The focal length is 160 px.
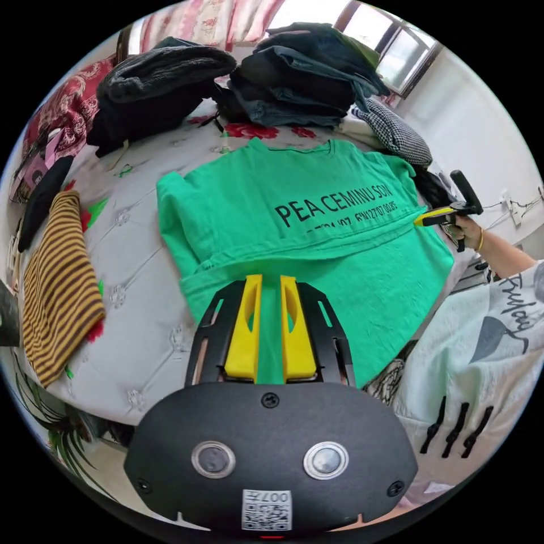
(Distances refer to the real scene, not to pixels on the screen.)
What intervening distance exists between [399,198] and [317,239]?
0.427 meters

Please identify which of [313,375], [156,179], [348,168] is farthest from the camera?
[348,168]

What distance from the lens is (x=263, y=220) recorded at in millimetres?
260

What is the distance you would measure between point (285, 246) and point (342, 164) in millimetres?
374

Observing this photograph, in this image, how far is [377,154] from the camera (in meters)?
0.440

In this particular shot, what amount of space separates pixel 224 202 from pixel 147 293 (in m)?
0.197

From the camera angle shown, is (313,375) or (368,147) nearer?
(313,375)

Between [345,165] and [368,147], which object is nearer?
[345,165]

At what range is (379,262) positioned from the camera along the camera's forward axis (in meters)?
0.284

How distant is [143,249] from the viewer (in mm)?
220

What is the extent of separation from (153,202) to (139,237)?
8.3 cm

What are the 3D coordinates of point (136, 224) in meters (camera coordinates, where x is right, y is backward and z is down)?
(-0.263, -0.227, -0.102)

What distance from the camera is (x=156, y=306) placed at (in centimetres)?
20.1

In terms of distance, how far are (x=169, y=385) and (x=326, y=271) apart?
298 millimetres

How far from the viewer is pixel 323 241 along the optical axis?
10.42 inches

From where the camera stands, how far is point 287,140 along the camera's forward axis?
381 mm

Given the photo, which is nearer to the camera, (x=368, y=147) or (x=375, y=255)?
(x=375, y=255)

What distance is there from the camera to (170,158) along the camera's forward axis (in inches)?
11.21

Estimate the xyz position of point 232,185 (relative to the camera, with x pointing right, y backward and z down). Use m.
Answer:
(-0.078, -0.264, -0.171)

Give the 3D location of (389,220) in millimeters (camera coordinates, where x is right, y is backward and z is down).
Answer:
(304, -341, -150)

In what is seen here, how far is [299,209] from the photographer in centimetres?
28.0

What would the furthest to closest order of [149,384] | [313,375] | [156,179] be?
[156,179] > [149,384] > [313,375]

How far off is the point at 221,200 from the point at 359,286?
278mm
